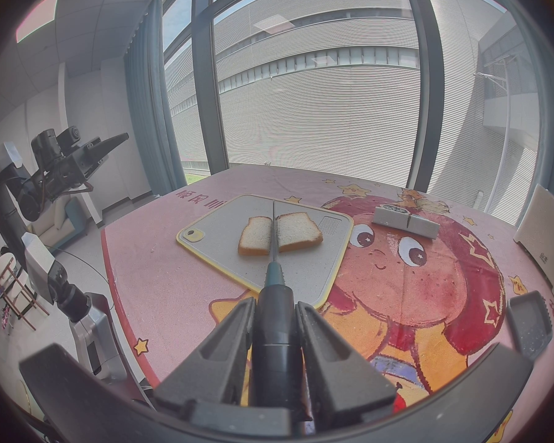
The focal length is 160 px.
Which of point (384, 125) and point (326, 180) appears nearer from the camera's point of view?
point (326, 180)

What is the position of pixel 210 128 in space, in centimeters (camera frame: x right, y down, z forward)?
(-54.8, -77.1, 115.7)

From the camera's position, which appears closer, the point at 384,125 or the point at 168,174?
the point at 384,125

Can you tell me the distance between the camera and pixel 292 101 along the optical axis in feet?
2.667

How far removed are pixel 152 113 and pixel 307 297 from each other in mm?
2212

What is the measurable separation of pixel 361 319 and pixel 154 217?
16.91 inches

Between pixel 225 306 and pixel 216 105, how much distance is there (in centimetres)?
148.8

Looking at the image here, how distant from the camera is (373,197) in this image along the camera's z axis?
0.340 meters

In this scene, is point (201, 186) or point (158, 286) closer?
point (158, 286)

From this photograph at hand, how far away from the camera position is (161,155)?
1.548m

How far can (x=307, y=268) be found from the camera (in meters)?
0.183

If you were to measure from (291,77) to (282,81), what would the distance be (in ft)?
0.210

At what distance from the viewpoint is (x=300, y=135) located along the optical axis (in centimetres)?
90.1

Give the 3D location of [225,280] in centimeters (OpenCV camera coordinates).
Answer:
(-6.0, 6.9, 17.7)

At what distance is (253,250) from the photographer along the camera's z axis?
0.658 ft

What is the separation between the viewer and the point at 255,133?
1074mm

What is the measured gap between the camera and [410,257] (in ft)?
0.598

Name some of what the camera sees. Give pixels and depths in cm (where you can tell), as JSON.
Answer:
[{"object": "dark tray", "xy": [527, 321]}, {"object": "toaster", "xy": [547, 242]}, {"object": "blade", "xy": [274, 239], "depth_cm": 21.9}]
